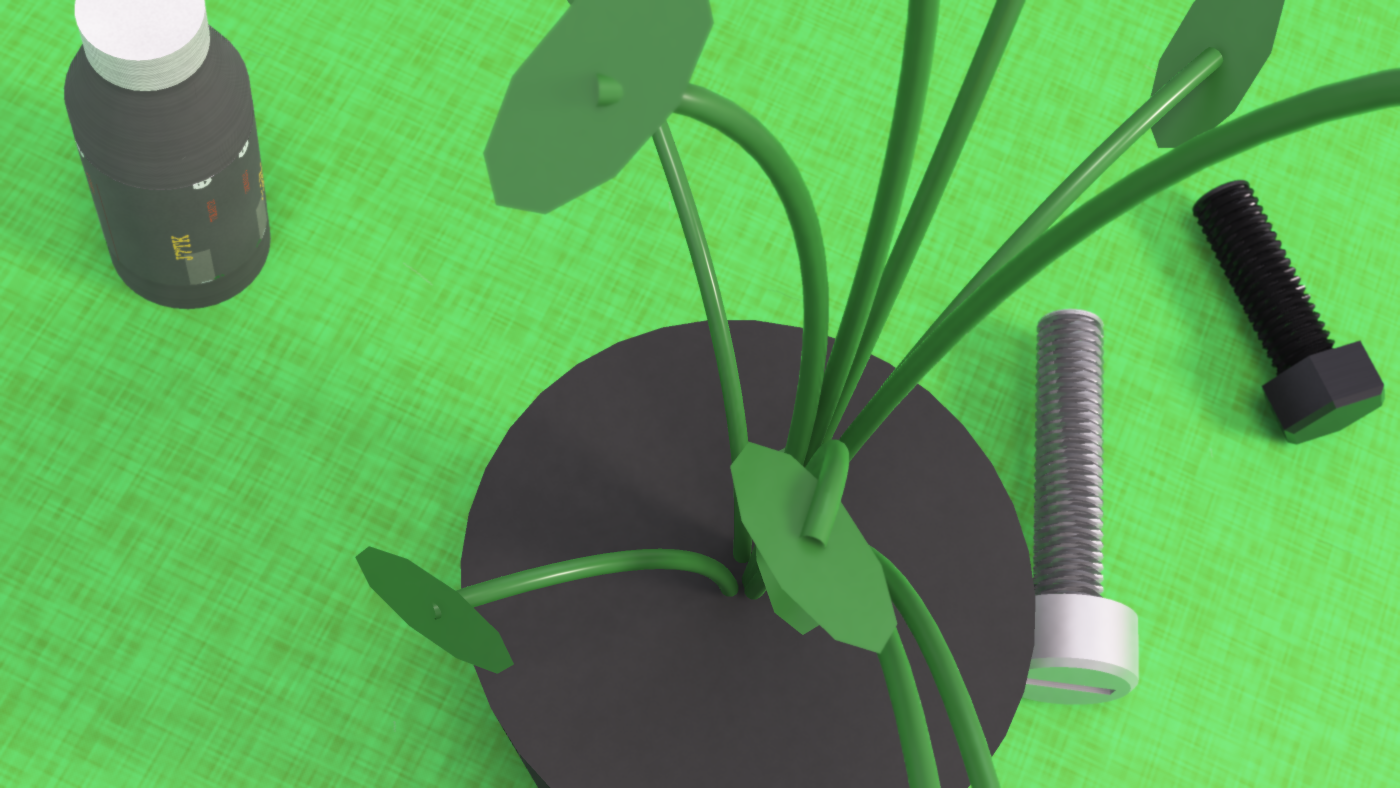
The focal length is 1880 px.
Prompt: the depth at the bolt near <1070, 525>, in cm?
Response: The depth is 52.3 cm.

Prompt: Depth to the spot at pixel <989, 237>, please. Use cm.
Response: 59.0 cm from the camera.

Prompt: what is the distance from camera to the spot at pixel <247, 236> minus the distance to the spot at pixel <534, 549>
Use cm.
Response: By about 11.9 cm.

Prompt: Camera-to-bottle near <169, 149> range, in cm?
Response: 46.9 cm from the camera.

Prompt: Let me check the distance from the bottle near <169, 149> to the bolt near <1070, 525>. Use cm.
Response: Straight line: 26.0 cm.

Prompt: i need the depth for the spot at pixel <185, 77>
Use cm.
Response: 45.7 cm from the camera.

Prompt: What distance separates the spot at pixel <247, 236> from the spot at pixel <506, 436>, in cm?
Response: Looks like 14.8 cm.

